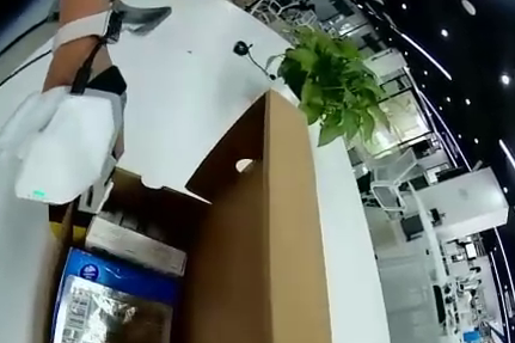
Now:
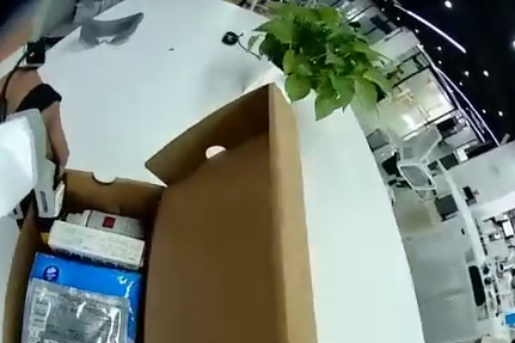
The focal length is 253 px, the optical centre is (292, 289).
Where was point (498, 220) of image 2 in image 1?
[462, 242]
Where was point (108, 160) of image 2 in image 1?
[131, 159]
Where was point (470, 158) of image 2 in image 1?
[440, 181]
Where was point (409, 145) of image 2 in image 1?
[383, 165]
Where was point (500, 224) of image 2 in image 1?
[463, 245]
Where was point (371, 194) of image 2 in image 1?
[351, 216]
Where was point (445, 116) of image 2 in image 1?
[419, 138]
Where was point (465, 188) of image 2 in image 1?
[432, 210]
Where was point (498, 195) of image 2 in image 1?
[464, 218]
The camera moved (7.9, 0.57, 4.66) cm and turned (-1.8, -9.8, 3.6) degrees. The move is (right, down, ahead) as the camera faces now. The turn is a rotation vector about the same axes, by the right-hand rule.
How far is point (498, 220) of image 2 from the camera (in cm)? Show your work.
In image 1: (462, 242)
Lens distortion: too large to triangulate
Depth by eye ≈ 342.2 cm
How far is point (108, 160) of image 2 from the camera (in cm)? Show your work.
In image 1: (131, 159)
Lens distortion: too large to triangulate
Depth by eye ≈ 26.8 cm
